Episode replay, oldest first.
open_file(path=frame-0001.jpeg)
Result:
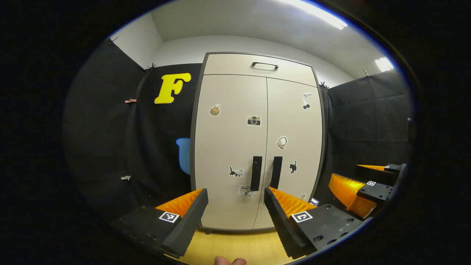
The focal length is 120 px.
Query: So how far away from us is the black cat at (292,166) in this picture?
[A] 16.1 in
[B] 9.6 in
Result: A
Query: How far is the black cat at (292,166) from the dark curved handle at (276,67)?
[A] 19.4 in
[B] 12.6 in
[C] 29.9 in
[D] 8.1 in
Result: A
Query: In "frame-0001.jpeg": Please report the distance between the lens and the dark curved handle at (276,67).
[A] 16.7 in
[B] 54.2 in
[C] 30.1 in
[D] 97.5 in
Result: A
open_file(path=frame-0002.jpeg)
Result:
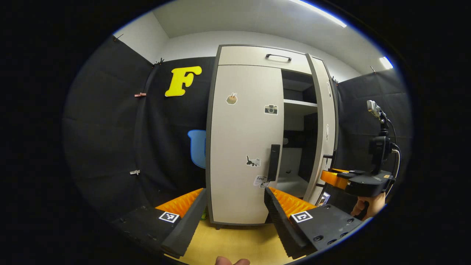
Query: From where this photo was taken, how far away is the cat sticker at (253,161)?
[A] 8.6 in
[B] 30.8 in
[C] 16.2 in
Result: C
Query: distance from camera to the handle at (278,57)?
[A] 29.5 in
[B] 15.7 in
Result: B
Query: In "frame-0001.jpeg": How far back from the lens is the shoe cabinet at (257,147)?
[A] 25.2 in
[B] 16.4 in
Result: B
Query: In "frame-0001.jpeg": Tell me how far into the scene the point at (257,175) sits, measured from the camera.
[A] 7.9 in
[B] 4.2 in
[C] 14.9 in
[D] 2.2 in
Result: C
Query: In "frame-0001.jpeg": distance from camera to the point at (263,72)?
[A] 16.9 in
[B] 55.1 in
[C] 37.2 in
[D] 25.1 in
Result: A
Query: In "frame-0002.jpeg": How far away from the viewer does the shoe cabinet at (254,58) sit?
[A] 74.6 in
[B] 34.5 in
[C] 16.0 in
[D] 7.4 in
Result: C
